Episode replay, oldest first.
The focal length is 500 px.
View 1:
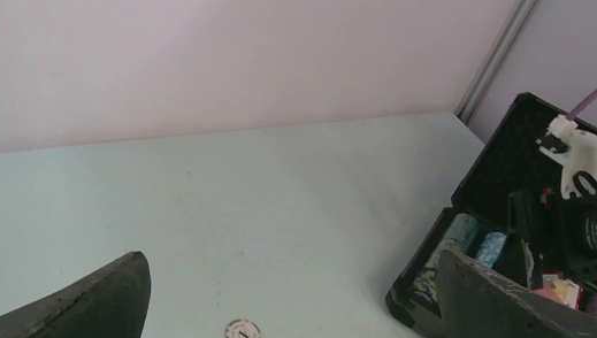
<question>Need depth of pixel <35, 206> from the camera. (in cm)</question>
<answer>61.4cm</answer>
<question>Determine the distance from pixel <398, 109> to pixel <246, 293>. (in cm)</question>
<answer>53.5cm</answer>
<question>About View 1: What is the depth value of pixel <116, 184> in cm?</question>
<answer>67.3cm</answer>
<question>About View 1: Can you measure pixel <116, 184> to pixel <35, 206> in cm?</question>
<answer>10.4cm</answer>
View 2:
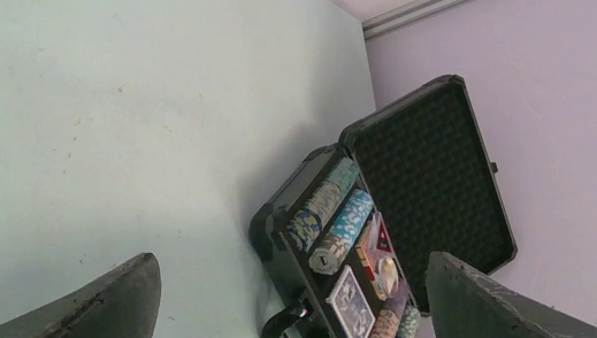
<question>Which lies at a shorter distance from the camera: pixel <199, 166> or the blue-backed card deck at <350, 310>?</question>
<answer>pixel <199, 166></answer>
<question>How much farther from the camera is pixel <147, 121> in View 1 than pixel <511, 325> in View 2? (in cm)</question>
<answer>65.7cm</answer>
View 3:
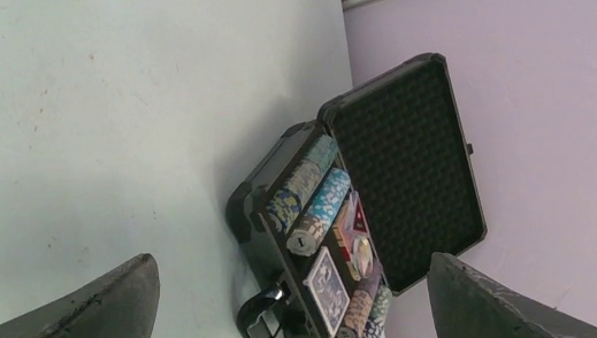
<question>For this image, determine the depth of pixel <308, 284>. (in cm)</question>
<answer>55.3cm</answer>
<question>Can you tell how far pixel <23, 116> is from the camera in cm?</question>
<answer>34.8cm</answer>
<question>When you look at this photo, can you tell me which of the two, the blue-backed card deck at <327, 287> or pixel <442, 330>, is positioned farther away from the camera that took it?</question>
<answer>the blue-backed card deck at <327, 287></answer>
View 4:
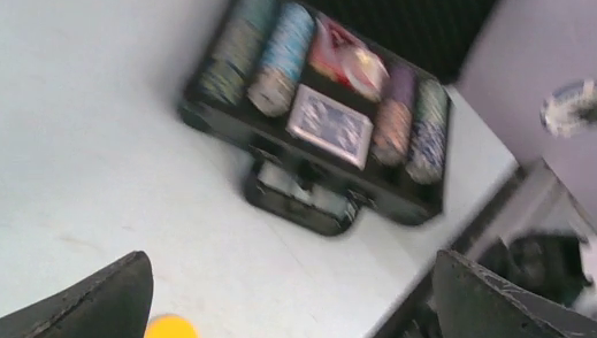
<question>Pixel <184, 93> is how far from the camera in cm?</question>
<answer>51.3cm</answer>
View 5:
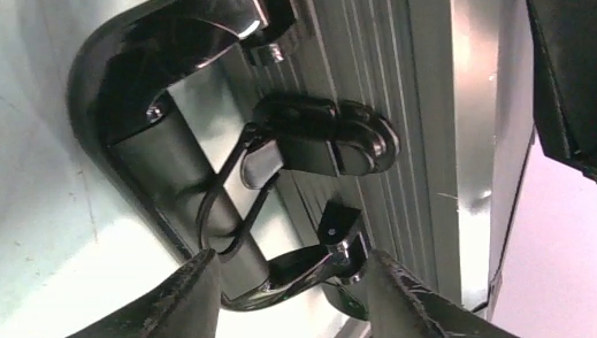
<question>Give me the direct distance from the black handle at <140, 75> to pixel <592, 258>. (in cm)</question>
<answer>55.0cm</answer>
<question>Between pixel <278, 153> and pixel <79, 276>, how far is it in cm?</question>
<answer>7.6cm</answer>
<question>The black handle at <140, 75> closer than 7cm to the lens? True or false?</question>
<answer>false</answer>
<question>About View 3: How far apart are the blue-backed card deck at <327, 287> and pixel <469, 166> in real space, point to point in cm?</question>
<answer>33.9cm</answer>
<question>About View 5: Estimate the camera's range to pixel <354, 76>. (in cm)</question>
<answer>15.0cm</answer>
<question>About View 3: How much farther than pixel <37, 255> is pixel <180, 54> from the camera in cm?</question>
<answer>16.8cm</answer>
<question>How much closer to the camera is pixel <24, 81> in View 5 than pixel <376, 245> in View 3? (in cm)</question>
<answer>63.2cm</answer>
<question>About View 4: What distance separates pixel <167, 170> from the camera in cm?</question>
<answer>51.8cm</answer>
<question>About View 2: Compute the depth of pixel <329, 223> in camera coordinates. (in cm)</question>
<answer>60.9cm</answer>
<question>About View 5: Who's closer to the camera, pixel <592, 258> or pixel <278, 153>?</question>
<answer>pixel <278, 153></answer>
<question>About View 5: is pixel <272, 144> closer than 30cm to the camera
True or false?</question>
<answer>true</answer>
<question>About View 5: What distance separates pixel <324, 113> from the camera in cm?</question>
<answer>16.3cm</answer>
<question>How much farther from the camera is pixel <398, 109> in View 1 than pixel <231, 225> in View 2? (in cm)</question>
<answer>44.3cm</answer>
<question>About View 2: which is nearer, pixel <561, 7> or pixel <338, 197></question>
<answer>pixel <338, 197></answer>
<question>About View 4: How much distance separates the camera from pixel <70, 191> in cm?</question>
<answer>46.4cm</answer>
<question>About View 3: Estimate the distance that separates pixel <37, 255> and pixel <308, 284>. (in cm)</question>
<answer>29.7cm</answer>
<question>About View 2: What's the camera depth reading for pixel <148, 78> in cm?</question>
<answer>48.2cm</answer>
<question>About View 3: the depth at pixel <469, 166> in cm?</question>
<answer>78.3cm</answer>
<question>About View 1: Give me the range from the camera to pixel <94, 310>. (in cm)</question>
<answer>10.5cm</answer>
